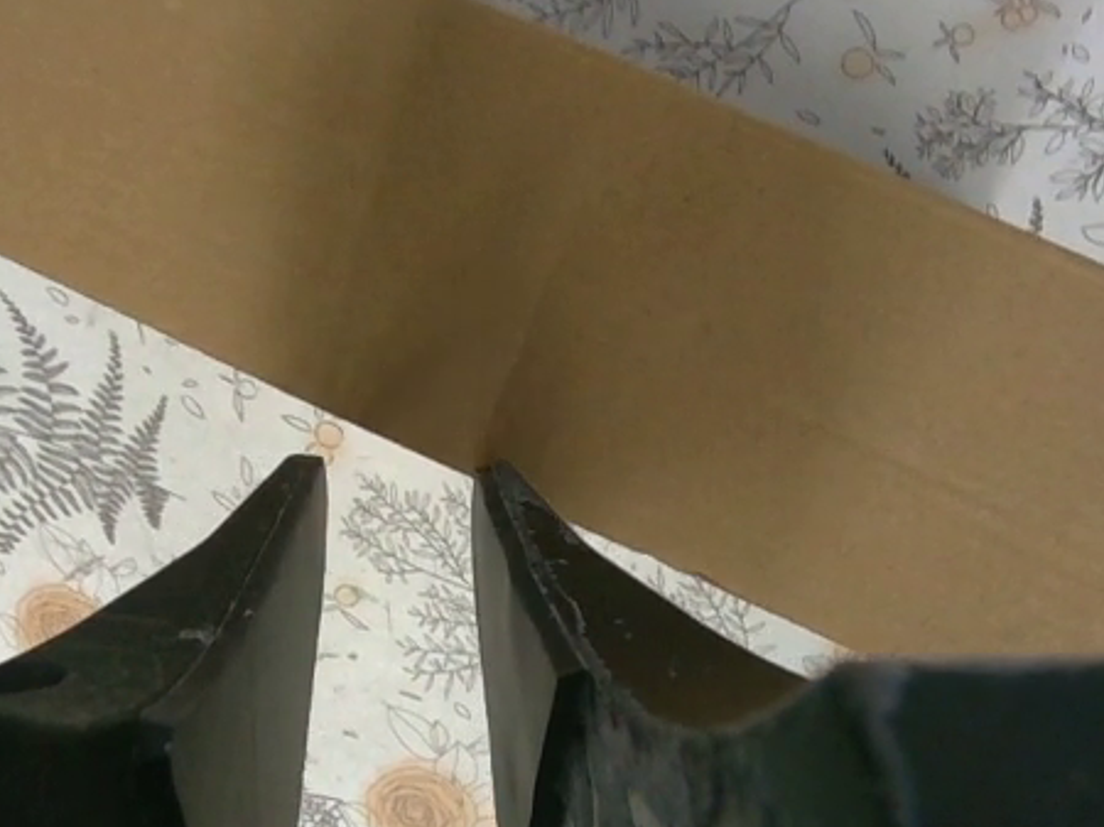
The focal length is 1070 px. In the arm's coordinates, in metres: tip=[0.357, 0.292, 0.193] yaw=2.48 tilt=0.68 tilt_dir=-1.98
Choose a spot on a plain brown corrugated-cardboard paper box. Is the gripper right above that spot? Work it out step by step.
Plain brown corrugated-cardboard paper box: pixel (823, 386)
Where the gripper would land: (402, 471)
Offset right in the picture ≈ 0.057 m
Offset up in the picture ≈ 0.015 m
Picture right, in the arm's axes = (cos(yaw), sin(yaw)) = (cos(2.48), sin(2.48)) = (-0.789, 0.614)
Picture up, in the arm's axes = (-sin(yaw), cos(yaw)) = (-0.614, -0.789)
Move = offset right × picture right + offset up × picture up = 0.057 × (-0.789, 0.614) + 0.015 × (-0.614, -0.789) = (-0.054, 0.023) m
Target = tip + move = (0.357, 0.292) + (-0.054, 0.023) = (0.303, 0.315) m
Length of the move = √((-0.054)² + 0.023²) = 0.059 m
Lined up (within 0.02 m)? 0.059 ≥ 0.02, so no
